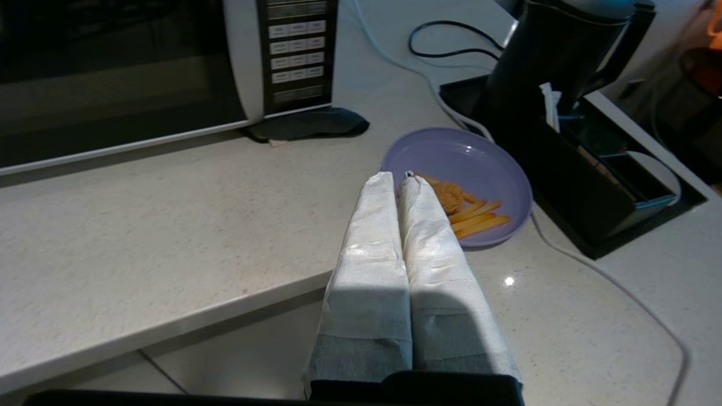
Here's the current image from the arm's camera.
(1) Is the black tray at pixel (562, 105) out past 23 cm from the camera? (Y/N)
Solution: Y
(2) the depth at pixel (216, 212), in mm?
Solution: 454 mm
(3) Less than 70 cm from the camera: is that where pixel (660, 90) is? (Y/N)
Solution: N
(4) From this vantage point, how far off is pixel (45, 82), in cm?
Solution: 36.5 cm
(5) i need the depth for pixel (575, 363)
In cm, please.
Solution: 39.6 cm
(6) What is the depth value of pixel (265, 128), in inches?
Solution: 20.7 in
